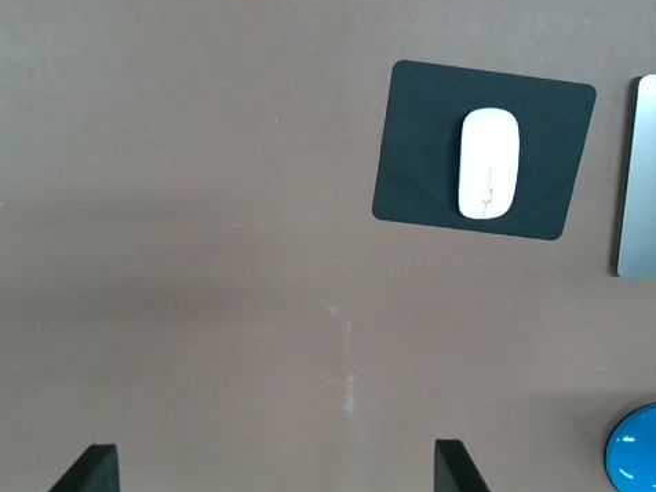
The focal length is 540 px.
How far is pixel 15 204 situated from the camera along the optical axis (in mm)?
563

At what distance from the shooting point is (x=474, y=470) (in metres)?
0.13

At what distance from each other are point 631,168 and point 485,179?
155 millimetres

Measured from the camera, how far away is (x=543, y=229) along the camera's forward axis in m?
0.58

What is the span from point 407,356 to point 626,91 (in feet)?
1.18

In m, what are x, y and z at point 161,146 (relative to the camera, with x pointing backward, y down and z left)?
(-0.550, -0.103, 0.172)

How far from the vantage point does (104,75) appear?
1.738 feet

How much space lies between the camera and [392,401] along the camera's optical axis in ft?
2.08

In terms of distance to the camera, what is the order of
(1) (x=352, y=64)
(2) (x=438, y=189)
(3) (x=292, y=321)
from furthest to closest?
1. (3) (x=292, y=321)
2. (2) (x=438, y=189)
3. (1) (x=352, y=64)

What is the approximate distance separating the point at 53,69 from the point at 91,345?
0.30 meters

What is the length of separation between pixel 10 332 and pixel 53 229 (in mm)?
140

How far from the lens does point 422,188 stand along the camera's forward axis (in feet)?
1.86

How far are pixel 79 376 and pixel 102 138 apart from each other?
28.2 cm

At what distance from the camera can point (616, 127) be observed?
1.815 feet

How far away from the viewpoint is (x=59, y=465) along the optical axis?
0.65 m

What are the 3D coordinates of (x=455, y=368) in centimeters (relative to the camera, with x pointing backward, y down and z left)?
(-62.4, 14.3, -14.8)

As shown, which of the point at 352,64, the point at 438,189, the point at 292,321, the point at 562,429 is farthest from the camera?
the point at 562,429

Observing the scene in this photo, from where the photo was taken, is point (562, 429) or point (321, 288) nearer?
point (321, 288)

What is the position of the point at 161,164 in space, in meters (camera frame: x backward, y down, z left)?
(-0.555, -0.085, 0.174)

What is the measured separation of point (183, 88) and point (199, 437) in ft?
1.33

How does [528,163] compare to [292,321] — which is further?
[292,321]

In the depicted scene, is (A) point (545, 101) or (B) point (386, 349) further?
(B) point (386, 349)

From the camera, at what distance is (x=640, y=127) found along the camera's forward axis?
0.55 m
